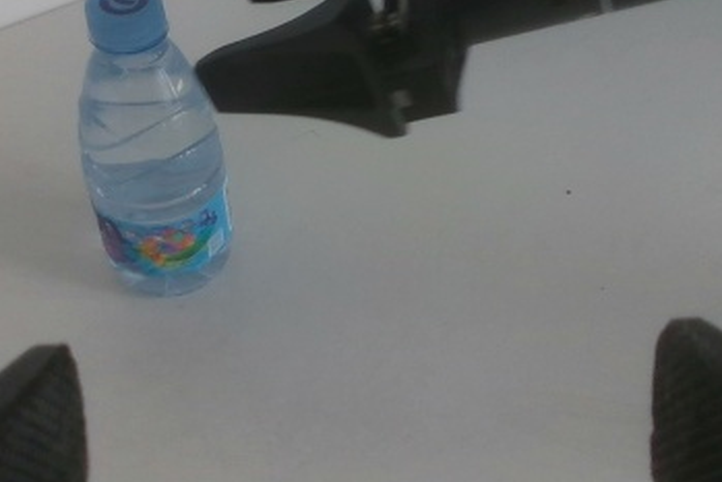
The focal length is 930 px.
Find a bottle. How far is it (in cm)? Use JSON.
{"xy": [152, 160], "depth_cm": 41.7}
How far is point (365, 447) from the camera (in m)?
0.42
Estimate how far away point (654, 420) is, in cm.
11.9
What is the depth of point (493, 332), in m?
0.46
